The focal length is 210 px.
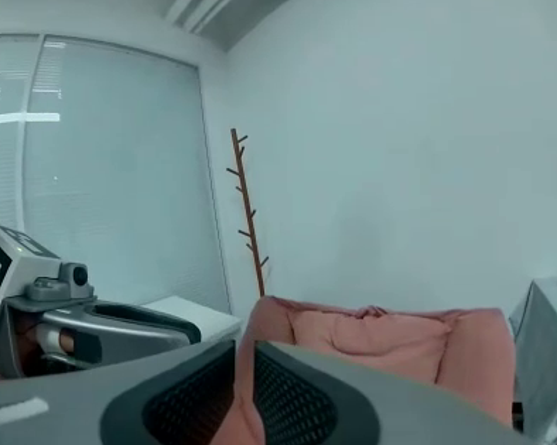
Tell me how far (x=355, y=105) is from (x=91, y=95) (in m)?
1.344

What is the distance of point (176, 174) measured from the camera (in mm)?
1148

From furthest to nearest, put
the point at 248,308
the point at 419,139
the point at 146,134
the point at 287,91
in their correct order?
the point at 248,308 > the point at 287,91 > the point at 146,134 > the point at 419,139

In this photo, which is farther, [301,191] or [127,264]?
[301,191]

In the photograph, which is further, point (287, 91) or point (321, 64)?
point (287, 91)

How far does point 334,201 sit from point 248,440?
1032mm

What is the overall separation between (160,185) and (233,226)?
542mm

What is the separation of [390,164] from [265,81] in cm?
96.7

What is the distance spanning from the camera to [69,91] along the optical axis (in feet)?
2.277

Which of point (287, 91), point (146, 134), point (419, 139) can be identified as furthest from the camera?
point (287, 91)

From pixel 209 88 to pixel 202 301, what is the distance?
1.473 meters

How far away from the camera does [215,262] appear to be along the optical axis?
1300 millimetres

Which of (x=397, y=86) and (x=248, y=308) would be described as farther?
(x=248, y=308)

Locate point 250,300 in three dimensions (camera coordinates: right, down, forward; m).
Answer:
(-0.184, 0.538, 1.410)

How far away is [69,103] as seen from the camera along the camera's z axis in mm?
700

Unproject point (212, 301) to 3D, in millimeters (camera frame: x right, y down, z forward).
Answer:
(-409, 500, 1249)

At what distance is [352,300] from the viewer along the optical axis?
41.91 inches

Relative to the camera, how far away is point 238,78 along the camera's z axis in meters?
1.449

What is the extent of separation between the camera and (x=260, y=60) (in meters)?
1.308

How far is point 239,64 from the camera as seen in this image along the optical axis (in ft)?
4.699

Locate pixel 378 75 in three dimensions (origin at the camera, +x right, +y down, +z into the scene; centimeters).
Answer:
(48.4, -69.5, 89.3)

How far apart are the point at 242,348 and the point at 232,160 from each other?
49.56 inches

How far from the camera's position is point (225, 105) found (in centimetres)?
146.6
